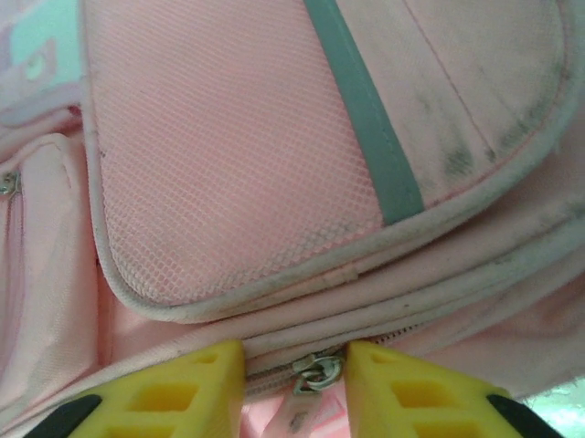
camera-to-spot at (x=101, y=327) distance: 12.0cm
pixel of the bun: Bun not found
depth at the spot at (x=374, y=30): 9.6cm
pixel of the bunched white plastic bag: No bunched white plastic bag visible
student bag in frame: YES
